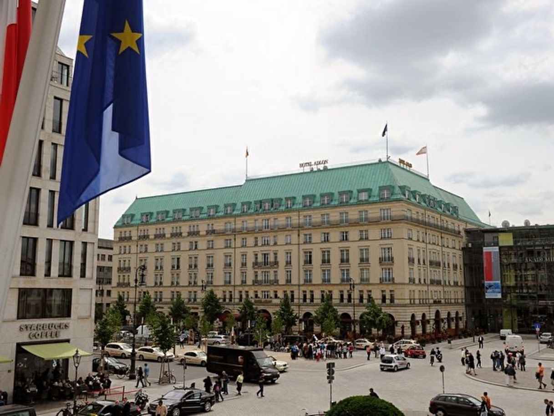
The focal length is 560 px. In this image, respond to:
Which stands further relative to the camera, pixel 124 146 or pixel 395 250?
pixel 395 250

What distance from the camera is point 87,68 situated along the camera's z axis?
863 cm

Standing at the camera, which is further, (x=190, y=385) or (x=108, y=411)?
(x=190, y=385)

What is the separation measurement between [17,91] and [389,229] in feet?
241

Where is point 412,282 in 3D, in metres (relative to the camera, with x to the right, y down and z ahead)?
(18.96, 10.37, 77.68)

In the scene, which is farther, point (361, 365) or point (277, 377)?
point (361, 365)

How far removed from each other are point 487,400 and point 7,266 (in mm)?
26227

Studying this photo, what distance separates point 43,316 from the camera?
34538 millimetres

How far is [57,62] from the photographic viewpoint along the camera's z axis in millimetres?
37539

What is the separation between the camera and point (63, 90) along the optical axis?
37.1 meters

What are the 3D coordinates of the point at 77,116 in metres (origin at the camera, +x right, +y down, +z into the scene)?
(-3.07, -1.41, 8.57)

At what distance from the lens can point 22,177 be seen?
713cm

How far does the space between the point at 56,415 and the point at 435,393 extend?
22842mm

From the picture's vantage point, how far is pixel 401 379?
138 ft

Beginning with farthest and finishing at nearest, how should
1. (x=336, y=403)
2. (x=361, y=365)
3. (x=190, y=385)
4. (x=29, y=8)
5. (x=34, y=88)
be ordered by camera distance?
1. (x=361, y=365)
2. (x=190, y=385)
3. (x=336, y=403)
4. (x=29, y=8)
5. (x=34, y=88)

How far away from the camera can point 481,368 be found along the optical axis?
48.6 meters

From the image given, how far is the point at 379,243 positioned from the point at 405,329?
40.1 ft

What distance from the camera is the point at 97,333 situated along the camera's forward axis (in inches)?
1840

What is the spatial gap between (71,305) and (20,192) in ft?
104

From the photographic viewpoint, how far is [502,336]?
7955 cm

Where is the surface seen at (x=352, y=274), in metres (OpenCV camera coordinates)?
(10.79, 9.61, 79.81)

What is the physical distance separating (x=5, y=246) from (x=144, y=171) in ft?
7.23

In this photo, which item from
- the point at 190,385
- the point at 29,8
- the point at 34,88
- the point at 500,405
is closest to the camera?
the point at 34,88
